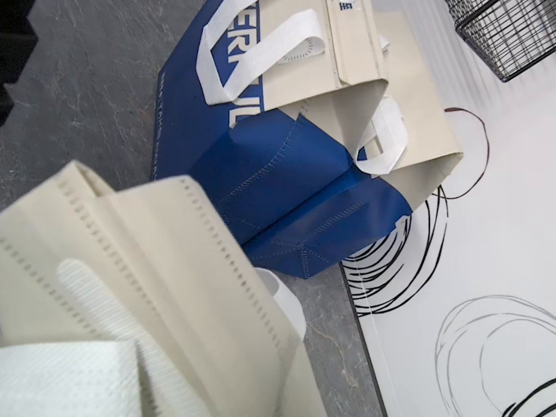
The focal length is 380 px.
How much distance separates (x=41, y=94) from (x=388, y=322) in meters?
0.51

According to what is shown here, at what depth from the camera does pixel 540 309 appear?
1.419ft

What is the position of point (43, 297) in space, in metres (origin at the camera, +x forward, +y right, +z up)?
(0.100, -0.058, -0.022)

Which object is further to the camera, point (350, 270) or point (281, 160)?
point (350, 270)

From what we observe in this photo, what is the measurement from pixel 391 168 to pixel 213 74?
0.550 feet

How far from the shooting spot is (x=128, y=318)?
9.6 cm

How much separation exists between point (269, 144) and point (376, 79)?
94 mm

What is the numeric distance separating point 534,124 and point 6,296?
0.55 meters

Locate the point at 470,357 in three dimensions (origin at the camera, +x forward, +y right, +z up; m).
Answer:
(0.485, 0.270, -0.194)

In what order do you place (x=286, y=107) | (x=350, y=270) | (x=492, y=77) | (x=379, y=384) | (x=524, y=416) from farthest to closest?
(x=350, y=270) > (x=379, y=384) > (x=492, y=77) > (x=524, y=416) > (x=286, y=107)

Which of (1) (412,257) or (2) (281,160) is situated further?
(1) (412,257)

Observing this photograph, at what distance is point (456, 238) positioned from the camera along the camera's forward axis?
0.52 m

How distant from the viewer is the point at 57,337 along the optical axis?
0.10m

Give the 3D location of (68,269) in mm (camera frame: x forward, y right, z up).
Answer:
(95, -49, -14)

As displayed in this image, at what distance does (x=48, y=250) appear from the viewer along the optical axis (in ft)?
0.31

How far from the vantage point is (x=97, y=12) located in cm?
48.6

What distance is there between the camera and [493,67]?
1.363ft

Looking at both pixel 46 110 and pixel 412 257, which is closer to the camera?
pixel 46 110

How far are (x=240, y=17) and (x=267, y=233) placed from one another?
193 millimetres

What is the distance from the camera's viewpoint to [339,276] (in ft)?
1.90

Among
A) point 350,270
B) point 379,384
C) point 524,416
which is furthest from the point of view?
point 350,270

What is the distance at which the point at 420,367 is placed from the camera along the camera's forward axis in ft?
1.74

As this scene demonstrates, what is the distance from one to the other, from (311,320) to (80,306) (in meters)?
0.43
